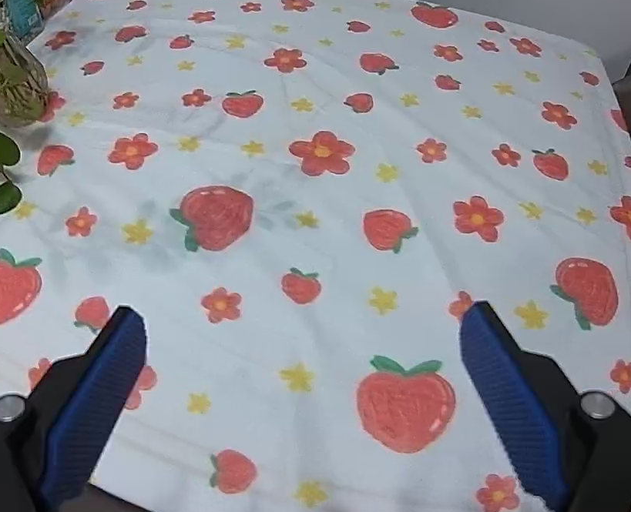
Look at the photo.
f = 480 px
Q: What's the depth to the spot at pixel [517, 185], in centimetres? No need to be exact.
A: 49
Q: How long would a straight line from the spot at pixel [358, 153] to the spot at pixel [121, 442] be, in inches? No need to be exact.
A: 15
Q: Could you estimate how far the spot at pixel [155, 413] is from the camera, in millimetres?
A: 342
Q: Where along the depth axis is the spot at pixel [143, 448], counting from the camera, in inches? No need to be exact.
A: 13
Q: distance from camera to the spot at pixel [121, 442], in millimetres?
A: 326
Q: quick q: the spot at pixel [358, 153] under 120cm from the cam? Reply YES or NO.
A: YES
